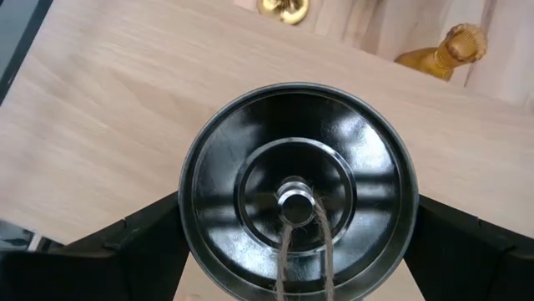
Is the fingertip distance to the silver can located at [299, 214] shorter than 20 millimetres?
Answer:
no
